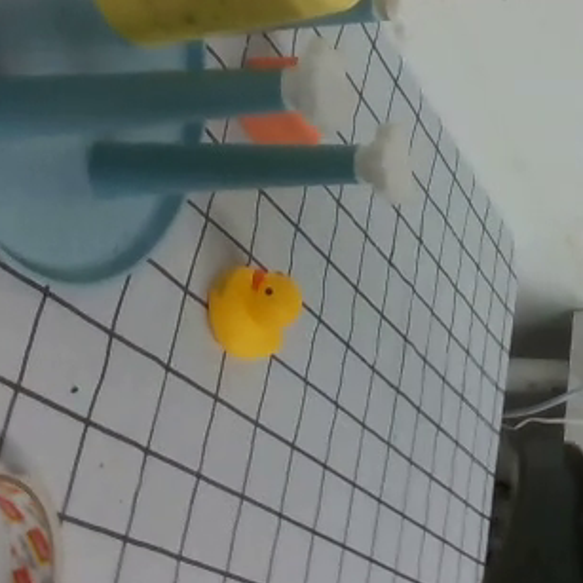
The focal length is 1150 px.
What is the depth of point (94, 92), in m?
0.404
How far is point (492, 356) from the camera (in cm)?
98.7
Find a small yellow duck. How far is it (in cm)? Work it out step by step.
Pixel: (253, 302)
Edge pixels: (209, 312), (299, 312)
Size in the image = 299 - 209 = 90 px
Actual size ~ 4.2 cm
Distance = focal length * actual size / size in the image = 1150 * 4.2 / 90 = 53.7 cm
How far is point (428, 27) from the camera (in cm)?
78.8
